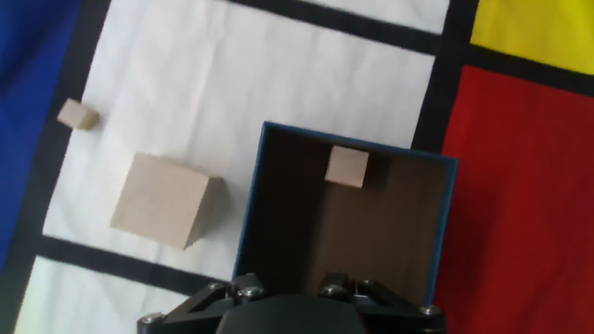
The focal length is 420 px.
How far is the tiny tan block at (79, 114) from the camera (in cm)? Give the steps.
True size ~ 2.2 cm
Opposite edges: (73, 128), (85, 104)
Apparent size = sqrt((85 - 73)**2 + (128 - 104)**2) = 27 px
Distance = focal length * true size / apparent size = 420 * 2.2 / 27 = 34.2 cm
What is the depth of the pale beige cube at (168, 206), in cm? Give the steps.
True size ~ 5.9 cm
Opposite edges: (156, 241), (183, 165)
Apparent size = sqrt((183 - 156)**2 + (241 - 165)**2) = 81 px
Distance = focal length * true size / apparent size = 420 * 5.9 / 81 = 30.6 cm
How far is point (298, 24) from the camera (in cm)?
37.9
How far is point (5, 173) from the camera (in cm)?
36.8
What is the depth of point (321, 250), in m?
0.37
